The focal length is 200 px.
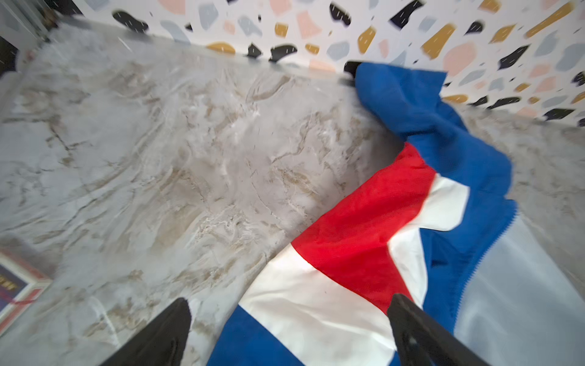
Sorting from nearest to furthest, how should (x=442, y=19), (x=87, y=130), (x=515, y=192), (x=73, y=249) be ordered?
(x=73, y=249)
(x=87, y=130)
(x=442, y=19)
(x=515, y=192)

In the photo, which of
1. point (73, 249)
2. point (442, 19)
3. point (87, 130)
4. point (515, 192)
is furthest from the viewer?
point (515, 192)

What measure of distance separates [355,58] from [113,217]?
17.24 inches

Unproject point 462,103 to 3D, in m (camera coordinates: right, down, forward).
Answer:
(0.385, -0.186, 0.453)

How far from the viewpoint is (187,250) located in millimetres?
237

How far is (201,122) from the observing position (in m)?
0.29

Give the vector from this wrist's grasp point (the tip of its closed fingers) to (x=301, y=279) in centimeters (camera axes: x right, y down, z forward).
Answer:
(1.6, 4.3, 14.6)

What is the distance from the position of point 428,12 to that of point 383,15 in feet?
0.22

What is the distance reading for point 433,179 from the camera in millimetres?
227

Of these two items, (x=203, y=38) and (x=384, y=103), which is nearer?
(x=384, y=103)

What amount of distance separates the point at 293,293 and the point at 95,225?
0.23 metres

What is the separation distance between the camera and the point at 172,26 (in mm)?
335

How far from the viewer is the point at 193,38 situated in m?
0.35

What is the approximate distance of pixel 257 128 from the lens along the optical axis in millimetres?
308

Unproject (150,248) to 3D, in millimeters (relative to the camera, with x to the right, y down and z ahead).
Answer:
(-155, 58, 230)

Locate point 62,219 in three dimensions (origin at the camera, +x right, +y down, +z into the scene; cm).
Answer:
(-24.7, 2.6, 22.3)

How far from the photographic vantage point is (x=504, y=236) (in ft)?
0.78

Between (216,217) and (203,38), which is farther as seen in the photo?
(203,38)

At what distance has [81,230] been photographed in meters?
0.22

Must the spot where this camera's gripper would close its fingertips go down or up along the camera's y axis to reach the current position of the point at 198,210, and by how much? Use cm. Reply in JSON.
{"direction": "up", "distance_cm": 3.1}

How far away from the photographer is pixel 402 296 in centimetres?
9.0

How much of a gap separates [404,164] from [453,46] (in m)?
0.28

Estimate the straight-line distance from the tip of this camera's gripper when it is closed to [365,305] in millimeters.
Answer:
146

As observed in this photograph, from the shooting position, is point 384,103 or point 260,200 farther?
point 384,103

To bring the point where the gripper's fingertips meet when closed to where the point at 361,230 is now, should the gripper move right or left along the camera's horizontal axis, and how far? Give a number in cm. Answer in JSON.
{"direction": "right", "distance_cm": 8.3}

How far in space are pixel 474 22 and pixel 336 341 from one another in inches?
18.50

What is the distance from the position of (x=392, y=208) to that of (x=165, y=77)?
14.11 inches
